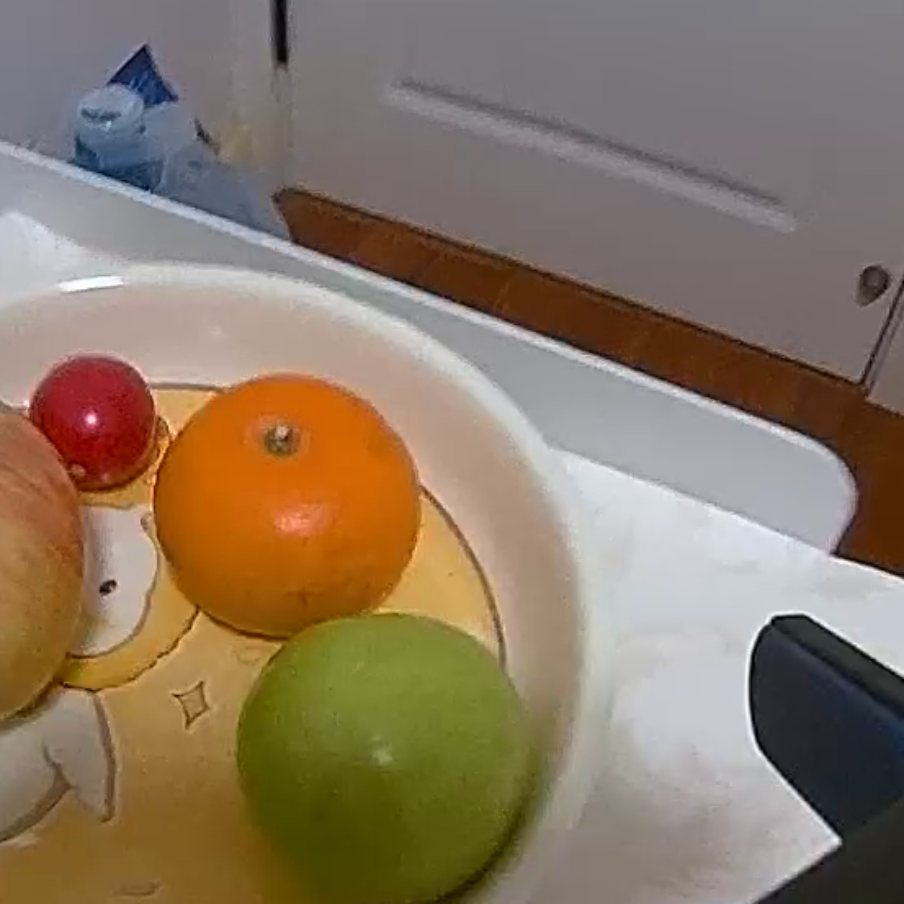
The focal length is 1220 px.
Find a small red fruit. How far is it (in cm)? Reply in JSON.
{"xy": [90, 407], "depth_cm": 28.5}
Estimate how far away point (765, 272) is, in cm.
131.0
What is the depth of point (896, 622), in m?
0.274
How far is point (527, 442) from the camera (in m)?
0.276
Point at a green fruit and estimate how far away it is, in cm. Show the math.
Position in the image: (381, 733)
Edge pixels: (239, 760), (532, 760)
Apparent size = 532 - 239 = 293 px
Real size ≈ 5.3 cm
Distance from the camera = focal length * real size / apparent size = 1220 * 5.3 / 293 = 22.1 cm
